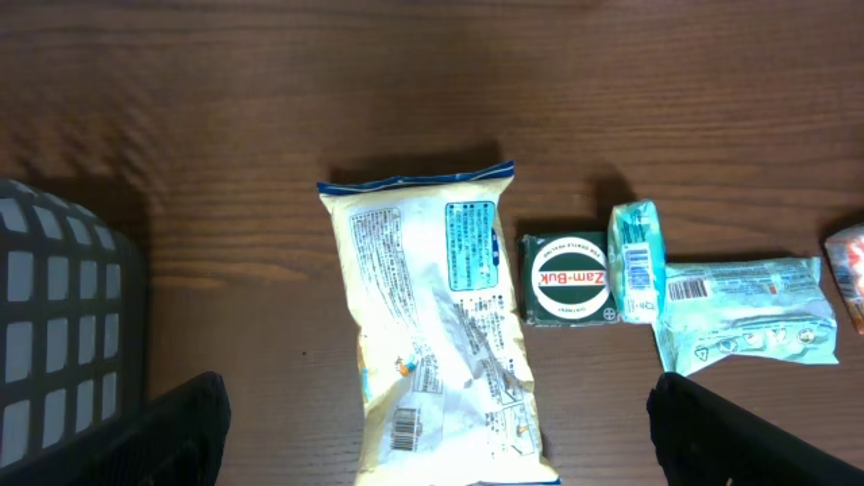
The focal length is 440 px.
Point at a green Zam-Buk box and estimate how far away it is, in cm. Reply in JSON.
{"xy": [564, 288], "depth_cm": 29.6}
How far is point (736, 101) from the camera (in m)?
0.338
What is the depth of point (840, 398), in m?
0.313
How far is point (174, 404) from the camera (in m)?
0.078
